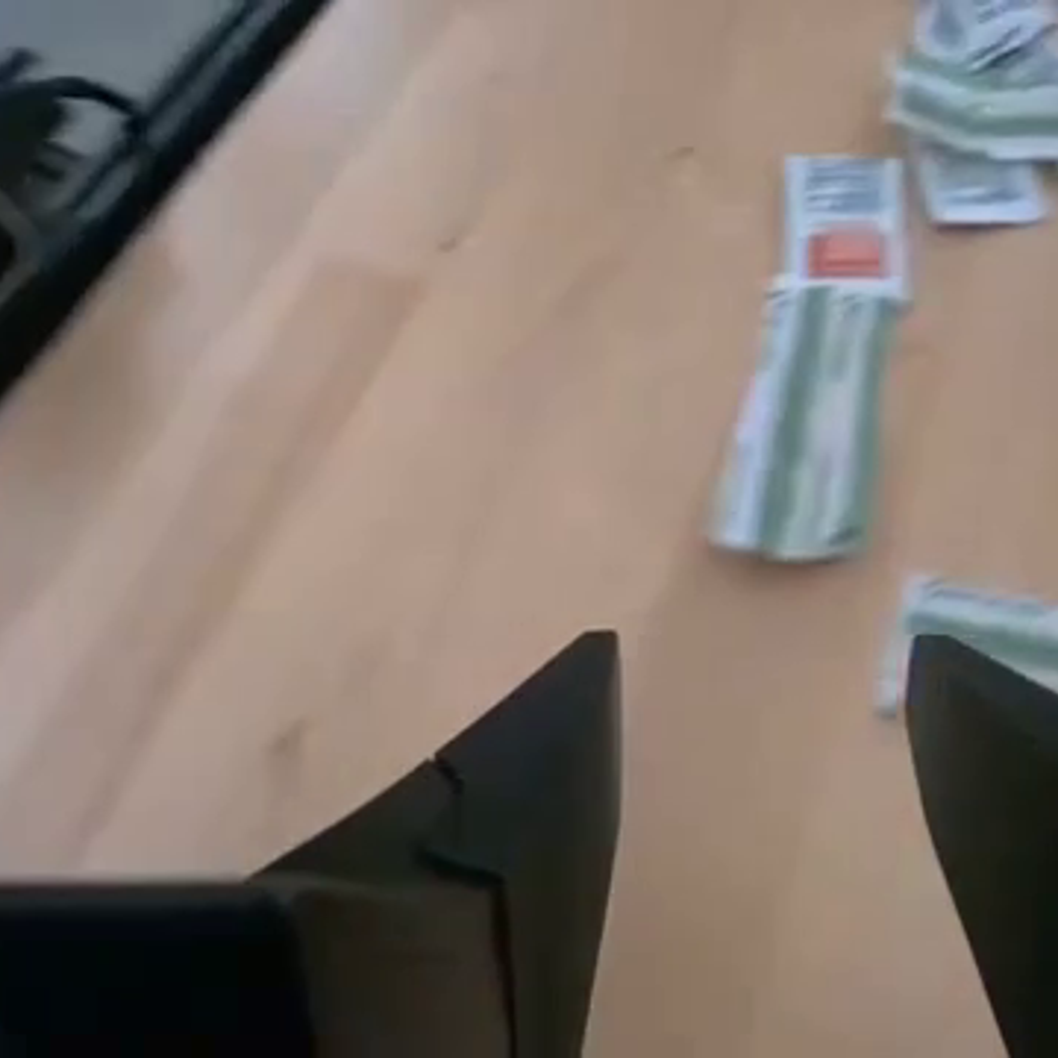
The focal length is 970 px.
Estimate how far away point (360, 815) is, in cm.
6.6
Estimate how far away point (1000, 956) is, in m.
0.083
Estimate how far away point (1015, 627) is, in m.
0.215
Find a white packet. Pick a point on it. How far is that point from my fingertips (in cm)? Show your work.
Where the fingertips would meet: pixel (752, 697), depth ≈ 10.9 cm
White packet: pixel (847, 239), depth ≈ 27.1 cm
Ahead = object depth − fingertip depth = 27.1 − 10.9 = 16.2 cm
Right of the fingertips ≈ 4.3 cm
Down from the fingertips ≈ -10.1 cm
Distance = √(ahead² + right² + down²) = √(16.2² + 4.3² + (-10.1)²) = 19.6 cm
